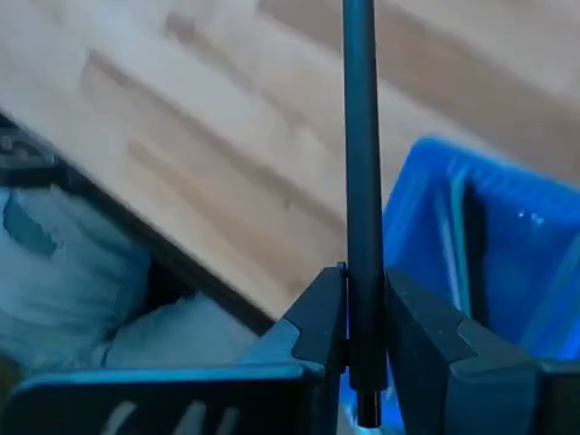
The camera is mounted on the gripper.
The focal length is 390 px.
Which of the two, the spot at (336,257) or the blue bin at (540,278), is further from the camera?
the spot at (336,257)
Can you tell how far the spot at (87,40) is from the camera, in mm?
about 336 mm
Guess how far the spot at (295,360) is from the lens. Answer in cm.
about 6.0 cm
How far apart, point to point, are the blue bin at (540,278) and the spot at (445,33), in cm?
about 16.2 cm
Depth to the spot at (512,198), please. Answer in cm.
about 22.3 cm
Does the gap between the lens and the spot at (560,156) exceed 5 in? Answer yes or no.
yes
